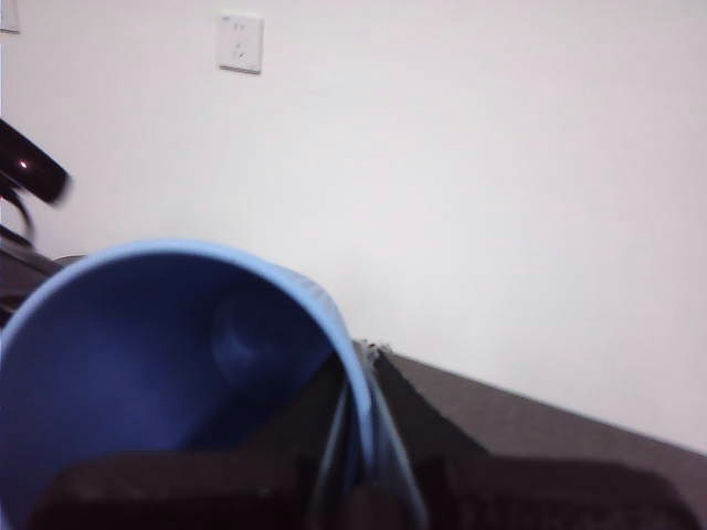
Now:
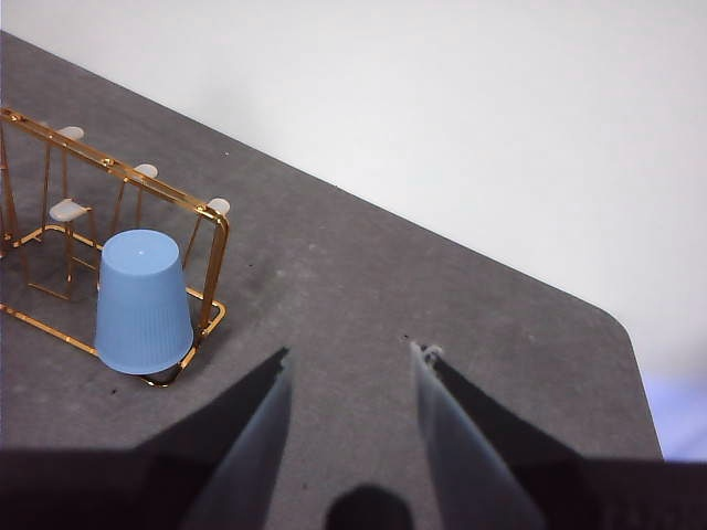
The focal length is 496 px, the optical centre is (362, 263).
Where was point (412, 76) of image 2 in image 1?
[468, 259]
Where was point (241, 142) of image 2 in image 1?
hidden
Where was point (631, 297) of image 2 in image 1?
out of view
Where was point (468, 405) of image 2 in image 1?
on the gripper
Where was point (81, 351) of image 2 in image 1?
out of view
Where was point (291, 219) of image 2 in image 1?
hidden
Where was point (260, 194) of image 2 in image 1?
hidden
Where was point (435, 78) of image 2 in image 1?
[488, 258]
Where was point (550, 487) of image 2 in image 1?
on the gripper
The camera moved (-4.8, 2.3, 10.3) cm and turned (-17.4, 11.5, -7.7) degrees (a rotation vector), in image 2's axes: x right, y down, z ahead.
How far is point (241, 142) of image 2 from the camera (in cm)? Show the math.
In image 1: hidden, so can't triangulate
Depth ≈ 86.6 cm
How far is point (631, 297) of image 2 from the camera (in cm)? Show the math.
In image 1: out of view, so can't triangulate
Depth ≈ 87.2 cm
